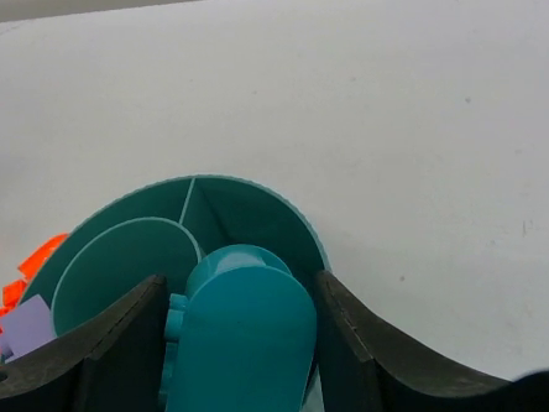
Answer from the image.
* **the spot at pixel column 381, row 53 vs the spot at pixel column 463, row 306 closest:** the spot at pixel column 463, row 306
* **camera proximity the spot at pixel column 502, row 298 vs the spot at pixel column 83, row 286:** the spot at pixel column 83, row 286
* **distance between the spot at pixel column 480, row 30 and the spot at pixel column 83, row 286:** 36.1 centimetres
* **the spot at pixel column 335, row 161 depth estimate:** 35.3 centimetres
